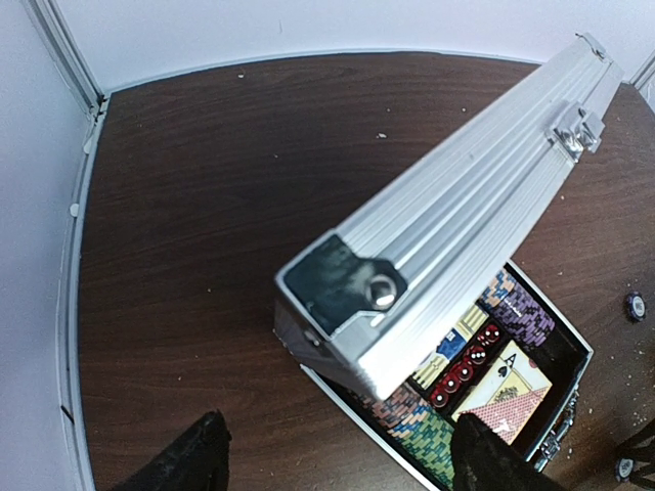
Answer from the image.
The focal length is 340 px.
Q1. Which of these two is further from the camera: the spot at (534, 155), the spot at (59, 426)?
A1. It would be the spot at (59, 426).

Q2. Does the spot at (49, 230) lie beyond 200 mm of the camera? (Y/N)
A2. Y

Q3. If you stretched a string from the spot at (272, 416) straight to the spot at (59, 426), how long would it be, in mm?
A3. Somewhere around 240 mm.

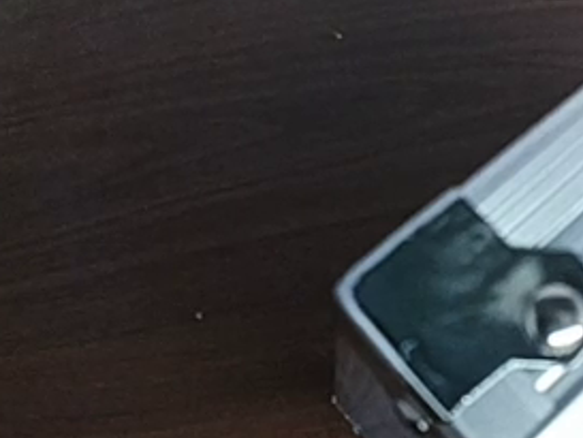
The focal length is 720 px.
Q4. Which of these two is further from the camera: the spot at (197, 210), the spot at (428, 349)?
A4. It would be the spot at (197, 210).

Q5. Does the spot at (411, 80) lie beyond 890 mm of the camera? (Y/N)
A5. N

Q6. If you stretched a string from the spot at (428, 349) straight to the spot at (197, 210), how long would it be, in mm?
A6. Somewhere around 292 mm.

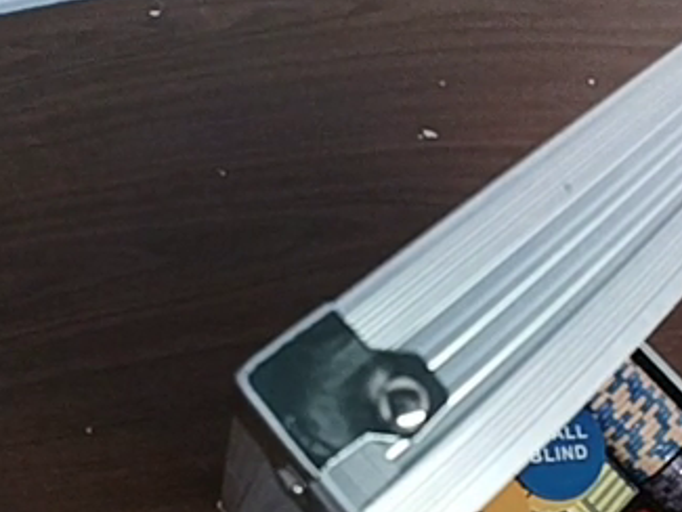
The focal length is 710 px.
Q7. Which of these two is further from the camera: the spot at (145, 397), the spot at (439, 152)?
A7. It would be the spot at (439, 152).

Q8. Does the spot at (177, 13) lie beyond 300 mm of the camera? (Y/N)
A8. Y

Q9. If you stretched a string from the spot at (552, 510) straight to the spot at (439, 152), how long would it be, in mm?
A9. Somewhere around 224 mm.

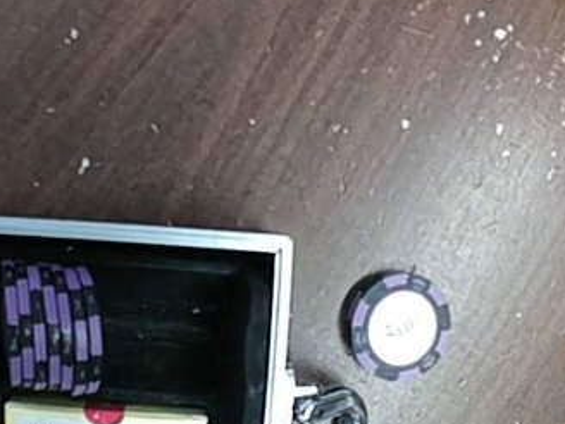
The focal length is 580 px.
Q10. Which of these two is further from the camera: the spot at (493, 361), the spot at (54, 76)?
A10. It would be the spot at (493, 361).

Q11. Does the spot at (316, 131) lie beyond 100 mm of the camera? (Y/N)
A11. Y

Q12. If you stretched a string from the spot at (243, 218) straight to the spot at (155, 61), how long would it be, in mm?
A12. Somewhere around 63 mm.

